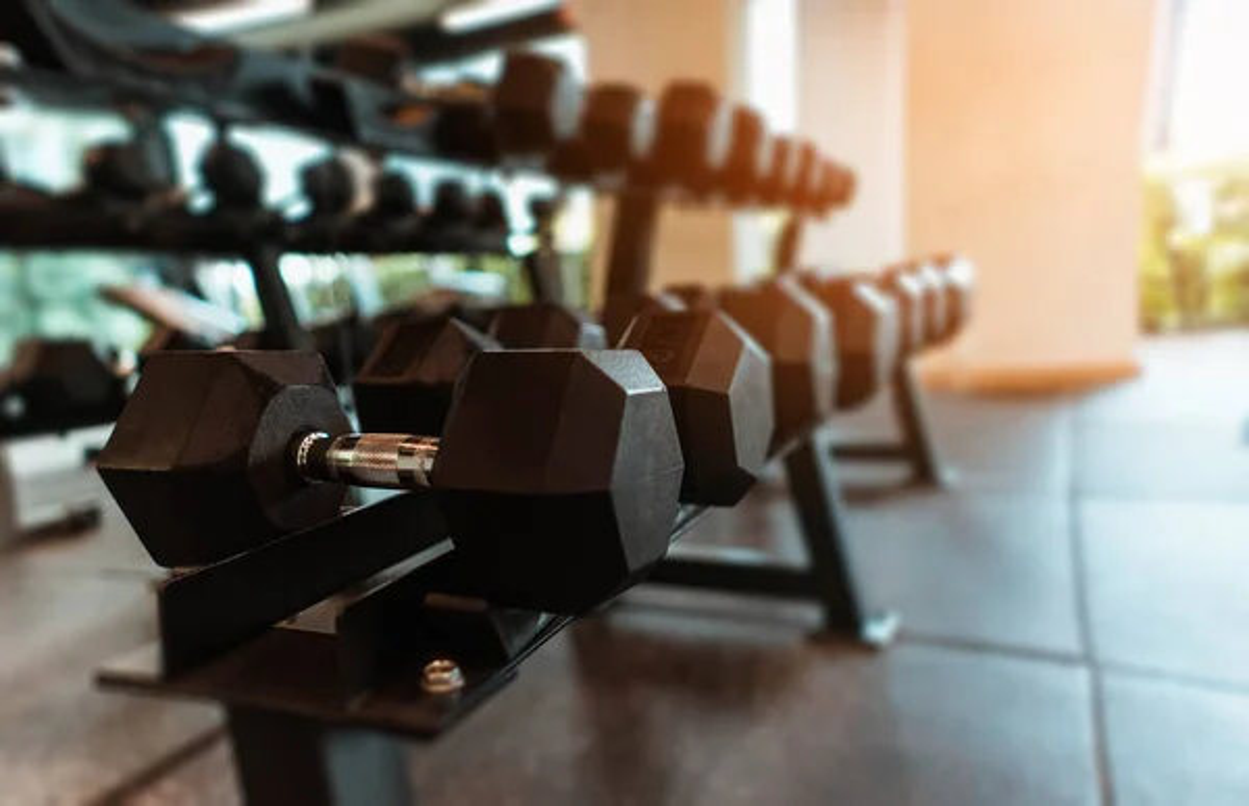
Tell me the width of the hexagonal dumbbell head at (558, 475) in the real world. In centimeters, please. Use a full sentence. The hexagonal dumbbell head at (558, 475) measures 14.0 cm across.
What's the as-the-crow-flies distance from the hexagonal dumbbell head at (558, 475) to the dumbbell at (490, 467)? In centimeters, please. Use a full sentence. A string stretched from the hexagonal dumbbell head at (558, 475) to the dumbbell at (490, 467) would measure 3.9 cm.
